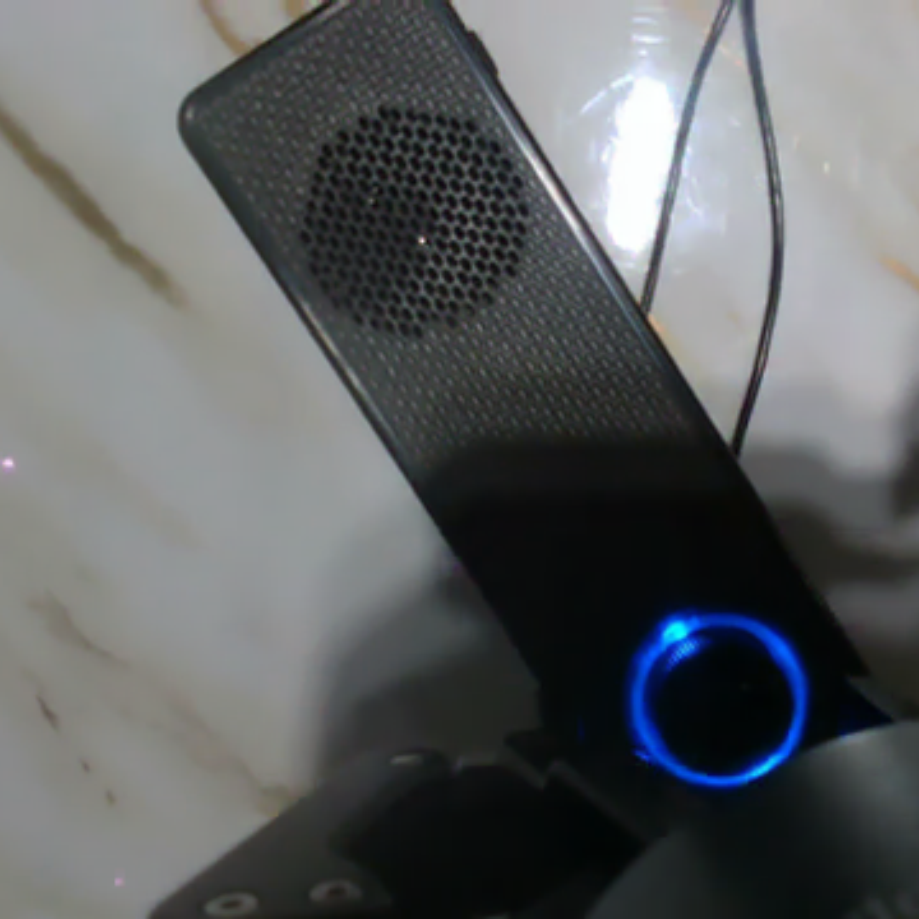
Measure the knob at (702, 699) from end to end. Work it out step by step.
Actual size ≈ 3.5 cm
Opposite edges: (628, 696), (804, 705)
Apparent size = √((804 - 628)² + (705 - 696)²) = 176 px
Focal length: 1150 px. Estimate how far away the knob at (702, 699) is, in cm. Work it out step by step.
Distance from the camera = focal length × actual size / apparent size = 1150 × 3.5 / 176 = 22.9 cm
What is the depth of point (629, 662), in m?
0.24
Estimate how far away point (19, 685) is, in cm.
30.6
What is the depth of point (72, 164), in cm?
28.9
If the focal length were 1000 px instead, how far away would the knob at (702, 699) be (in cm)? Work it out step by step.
Distance from the camera = focal length × actual size / apparent size = 1000 × 3.5 / 176 = 19.9 cm
